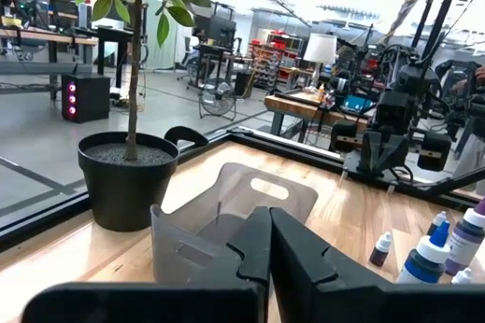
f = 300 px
Query: If I rotate the picture 270 degrees clockwise, is the gripper above or below the purple-capped bottle @ [470, 231]?
Result: below
Query: Assuming x increases rightward, does the blue-capped bottle @ [422, 271] have a larger x-coordinate than the image's centre pixel?
Result: yes
